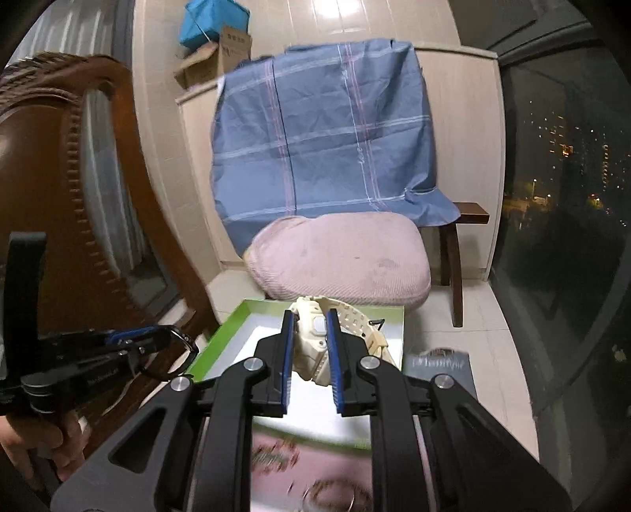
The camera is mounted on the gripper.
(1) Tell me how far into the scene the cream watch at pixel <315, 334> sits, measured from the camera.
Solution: 0.115 m
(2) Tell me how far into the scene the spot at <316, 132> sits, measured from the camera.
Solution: 0.895 m
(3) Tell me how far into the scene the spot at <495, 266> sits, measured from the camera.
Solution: 0.972 m
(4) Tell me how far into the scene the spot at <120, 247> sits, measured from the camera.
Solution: 1.140 m
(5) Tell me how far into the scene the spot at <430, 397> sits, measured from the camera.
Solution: 0.063 m
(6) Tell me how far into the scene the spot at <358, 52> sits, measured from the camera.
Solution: 0.693 m
